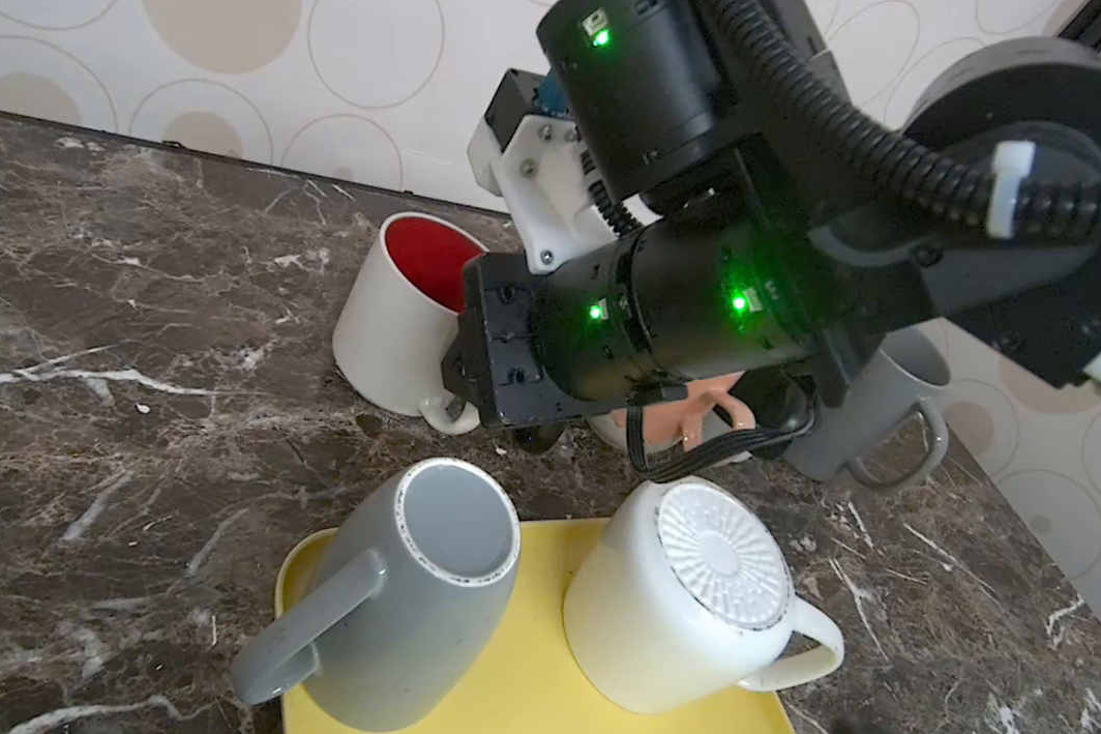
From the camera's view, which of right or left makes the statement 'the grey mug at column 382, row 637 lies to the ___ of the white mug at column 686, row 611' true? left
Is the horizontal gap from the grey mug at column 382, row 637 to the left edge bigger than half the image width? no
